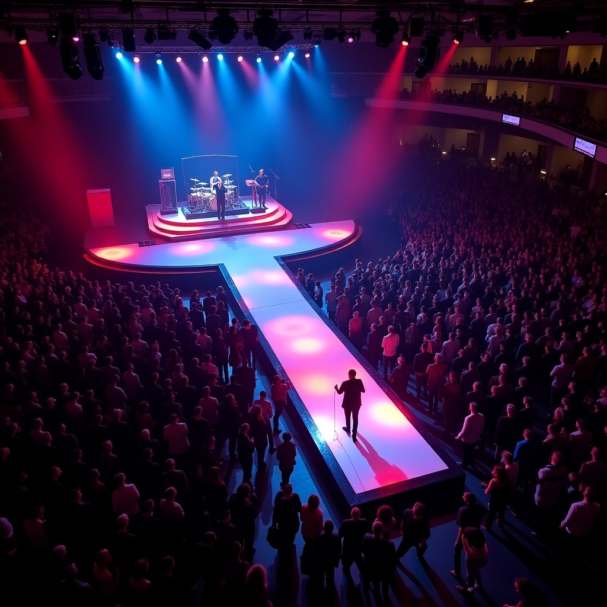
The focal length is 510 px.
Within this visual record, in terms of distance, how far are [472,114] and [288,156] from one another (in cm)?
833

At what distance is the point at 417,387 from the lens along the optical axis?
8.73 m

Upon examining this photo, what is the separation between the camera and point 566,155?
19906mm

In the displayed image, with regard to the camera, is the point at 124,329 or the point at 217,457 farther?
the point at 124,329

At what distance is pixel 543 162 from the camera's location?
21016 millimetres

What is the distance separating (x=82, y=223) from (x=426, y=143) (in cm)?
1542

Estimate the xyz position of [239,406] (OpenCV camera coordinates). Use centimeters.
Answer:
(-94, 153, 758)

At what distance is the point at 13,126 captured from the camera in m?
19.6

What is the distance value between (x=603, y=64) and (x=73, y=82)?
62.8 feet

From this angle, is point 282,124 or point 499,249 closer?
point 499,249

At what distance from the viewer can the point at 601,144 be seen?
12.6 metres

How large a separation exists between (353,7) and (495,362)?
6763 mm

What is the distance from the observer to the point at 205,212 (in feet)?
59.1

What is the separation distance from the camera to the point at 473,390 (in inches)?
288

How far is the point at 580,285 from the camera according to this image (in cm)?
980

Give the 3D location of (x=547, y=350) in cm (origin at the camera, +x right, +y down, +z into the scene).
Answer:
(388, 75, 814)

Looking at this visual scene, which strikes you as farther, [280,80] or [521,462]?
[280,80]

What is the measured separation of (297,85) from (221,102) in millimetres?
3564

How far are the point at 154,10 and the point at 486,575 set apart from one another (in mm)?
15419

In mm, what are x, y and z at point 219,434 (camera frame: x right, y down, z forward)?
(-1184, 1853, 7223)

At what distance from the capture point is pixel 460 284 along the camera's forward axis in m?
11.3

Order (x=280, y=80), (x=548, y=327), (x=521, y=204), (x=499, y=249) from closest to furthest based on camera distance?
(x=548, y=327)
(x=499, y=249)
(x=521, y=204)
(x=280, y=80)

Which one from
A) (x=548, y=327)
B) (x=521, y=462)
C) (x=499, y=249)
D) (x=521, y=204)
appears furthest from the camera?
(x=521, y=204)
